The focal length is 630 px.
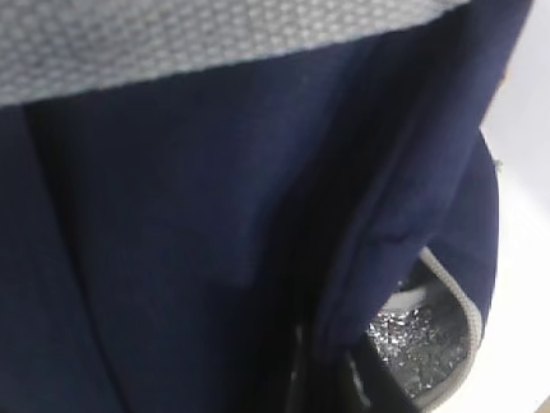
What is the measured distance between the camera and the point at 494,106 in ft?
1.34

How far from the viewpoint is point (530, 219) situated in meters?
0.42

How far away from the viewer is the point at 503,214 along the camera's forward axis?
0.41 metres

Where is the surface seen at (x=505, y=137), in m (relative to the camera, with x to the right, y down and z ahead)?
(0.155, -0.047, 0.414)

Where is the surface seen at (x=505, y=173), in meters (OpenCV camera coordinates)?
(0.154, -0.022, 0.411)

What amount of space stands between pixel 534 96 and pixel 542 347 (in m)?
0.17

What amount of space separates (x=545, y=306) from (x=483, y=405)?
0.09 m

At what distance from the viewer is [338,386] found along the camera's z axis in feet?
0.33

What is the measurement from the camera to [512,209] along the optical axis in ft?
1.35

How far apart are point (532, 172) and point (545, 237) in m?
0.05

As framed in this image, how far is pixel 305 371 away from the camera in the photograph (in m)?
0.10

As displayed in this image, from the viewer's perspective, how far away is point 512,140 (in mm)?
418

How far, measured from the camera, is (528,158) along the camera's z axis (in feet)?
1.40

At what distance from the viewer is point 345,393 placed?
0.10 meters

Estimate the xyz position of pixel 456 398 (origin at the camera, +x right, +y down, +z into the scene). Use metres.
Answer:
(0.109, 0.115, 0.373)
